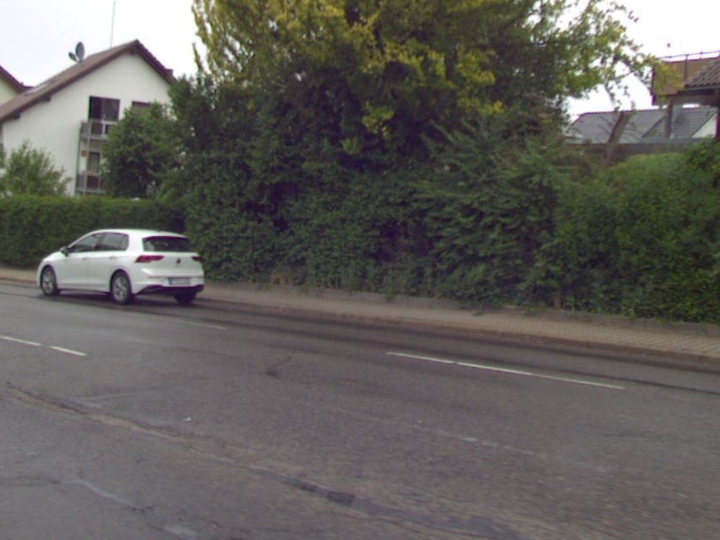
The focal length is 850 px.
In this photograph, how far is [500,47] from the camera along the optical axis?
18.4m

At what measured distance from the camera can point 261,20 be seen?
18164mm

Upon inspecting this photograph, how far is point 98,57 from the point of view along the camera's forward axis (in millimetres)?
51268

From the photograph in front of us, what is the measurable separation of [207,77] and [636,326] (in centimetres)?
1171

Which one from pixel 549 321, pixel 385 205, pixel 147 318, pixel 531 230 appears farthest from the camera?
pixel 385 205

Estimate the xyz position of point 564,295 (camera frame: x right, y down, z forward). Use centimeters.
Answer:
(346, 41, 1496)

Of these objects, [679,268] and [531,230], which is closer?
[679,268]

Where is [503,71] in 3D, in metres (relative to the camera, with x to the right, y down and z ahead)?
(3.05, -4.11, 18.09)

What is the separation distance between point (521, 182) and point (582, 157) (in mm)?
1458

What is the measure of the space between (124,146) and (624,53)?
25.9 meters

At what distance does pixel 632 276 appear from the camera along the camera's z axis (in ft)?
46.7

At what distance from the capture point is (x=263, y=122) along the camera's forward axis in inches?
748

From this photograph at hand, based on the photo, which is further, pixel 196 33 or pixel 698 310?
pixel 196 33

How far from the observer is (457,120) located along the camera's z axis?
16.9 metres

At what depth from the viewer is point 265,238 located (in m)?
19.7

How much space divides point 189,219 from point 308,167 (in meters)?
4.31

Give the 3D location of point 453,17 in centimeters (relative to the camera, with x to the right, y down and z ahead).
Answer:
(178, -470, 1608)

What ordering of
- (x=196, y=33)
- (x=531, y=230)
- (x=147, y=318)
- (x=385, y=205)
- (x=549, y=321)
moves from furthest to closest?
(x=196, y=33), (x=385, y=205), (x=531, y=230), (x=549, y=321), (x=147, y=318)

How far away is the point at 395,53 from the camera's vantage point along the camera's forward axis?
734 inches

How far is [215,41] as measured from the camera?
65.2 ft

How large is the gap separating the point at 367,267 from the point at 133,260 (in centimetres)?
491

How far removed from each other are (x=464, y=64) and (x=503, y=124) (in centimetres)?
134

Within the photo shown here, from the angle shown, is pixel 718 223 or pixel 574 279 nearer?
pixel 718 223
